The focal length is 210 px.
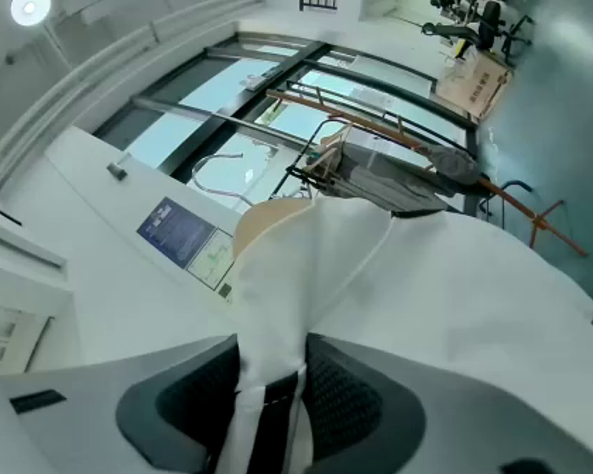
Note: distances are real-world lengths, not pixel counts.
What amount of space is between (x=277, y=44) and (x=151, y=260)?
163.17 inches

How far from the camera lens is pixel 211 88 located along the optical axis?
2292 mm

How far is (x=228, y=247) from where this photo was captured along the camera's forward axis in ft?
3.604

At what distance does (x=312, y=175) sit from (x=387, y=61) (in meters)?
3.323

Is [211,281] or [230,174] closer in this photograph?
[211,281]

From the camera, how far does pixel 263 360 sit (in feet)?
0.299

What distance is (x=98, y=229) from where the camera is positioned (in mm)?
1041

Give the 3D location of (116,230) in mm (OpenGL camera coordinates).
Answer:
(-1107, 31, -1054)

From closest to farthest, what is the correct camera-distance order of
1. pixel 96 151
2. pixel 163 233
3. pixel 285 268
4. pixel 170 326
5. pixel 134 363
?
pixel 134 363, pixel 285 268, pixel 170 326, pixel 163 233, pixel 96 151

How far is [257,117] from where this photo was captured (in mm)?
1985

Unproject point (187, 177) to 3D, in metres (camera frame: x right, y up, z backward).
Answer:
(-0.951, 0.524, -1.672)

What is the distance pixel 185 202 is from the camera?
1178 millimetres

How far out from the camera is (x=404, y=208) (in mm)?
1212

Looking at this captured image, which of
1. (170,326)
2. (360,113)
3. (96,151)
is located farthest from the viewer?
(360,113)

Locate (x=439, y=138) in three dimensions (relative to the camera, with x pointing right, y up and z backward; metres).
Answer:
(1.738, 1.147, -2.189)

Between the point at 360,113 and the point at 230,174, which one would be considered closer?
the point at 230,174

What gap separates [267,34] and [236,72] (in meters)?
1.695

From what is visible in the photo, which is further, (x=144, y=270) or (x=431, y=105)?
(x=431, y=105)

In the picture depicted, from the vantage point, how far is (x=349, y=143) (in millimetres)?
1178

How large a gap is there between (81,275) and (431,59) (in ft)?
16.142

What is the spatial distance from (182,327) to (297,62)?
3.290m

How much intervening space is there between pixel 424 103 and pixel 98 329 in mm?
3863

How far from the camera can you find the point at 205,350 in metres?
0.079
